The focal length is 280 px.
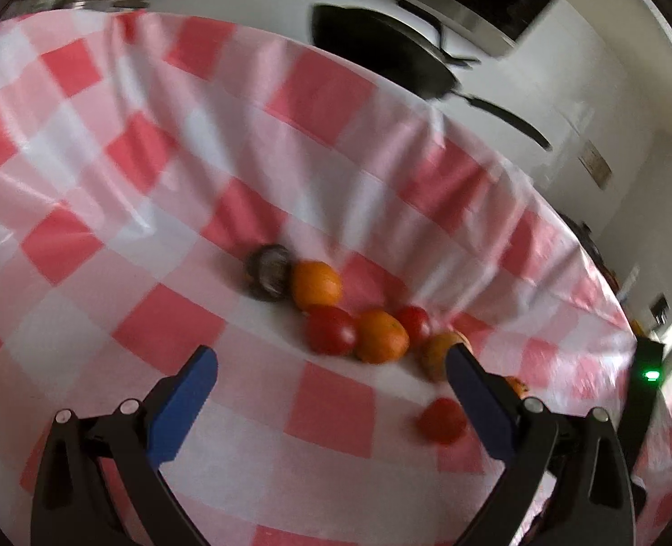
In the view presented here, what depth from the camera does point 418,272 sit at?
0.21 m

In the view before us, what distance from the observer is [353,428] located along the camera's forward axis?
15.1cm

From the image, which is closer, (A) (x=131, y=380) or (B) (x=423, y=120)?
(A) (x=131, y=380)

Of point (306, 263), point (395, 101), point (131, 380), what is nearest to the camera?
point (131, 380)

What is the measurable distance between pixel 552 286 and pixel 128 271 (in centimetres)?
33.8

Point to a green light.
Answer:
(654, 374)

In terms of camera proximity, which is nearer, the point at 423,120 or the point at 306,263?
the point at 423,120

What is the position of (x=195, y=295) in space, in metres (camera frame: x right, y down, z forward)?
(-0.093, 0.015, 0.168)

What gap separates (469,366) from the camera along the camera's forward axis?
8.8 cm

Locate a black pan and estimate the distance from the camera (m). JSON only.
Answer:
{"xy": [378, 59], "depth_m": 0.320}

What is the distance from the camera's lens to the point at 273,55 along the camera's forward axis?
0.14m

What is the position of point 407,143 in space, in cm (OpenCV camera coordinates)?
(4.5, -8.2, 16.0)

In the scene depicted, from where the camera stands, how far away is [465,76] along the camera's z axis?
54.4 centimetres

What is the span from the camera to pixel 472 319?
0.23 m

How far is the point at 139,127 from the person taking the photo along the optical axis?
156 millimetres

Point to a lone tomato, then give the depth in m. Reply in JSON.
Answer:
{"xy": [439, 420], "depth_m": 0.162}

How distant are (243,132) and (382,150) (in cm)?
9.5

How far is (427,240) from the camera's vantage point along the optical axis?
19.5 cm

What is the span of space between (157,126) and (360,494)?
287 millimetres

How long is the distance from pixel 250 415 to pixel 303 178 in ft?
0.50
